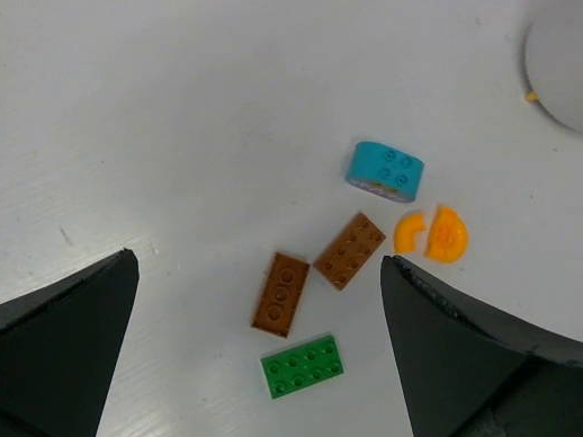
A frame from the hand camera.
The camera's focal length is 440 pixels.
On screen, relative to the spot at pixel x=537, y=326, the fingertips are higher.
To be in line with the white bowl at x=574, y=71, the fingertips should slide 26.2 cm right.
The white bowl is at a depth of 37.8 cm.
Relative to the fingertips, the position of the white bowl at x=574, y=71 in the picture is higher.
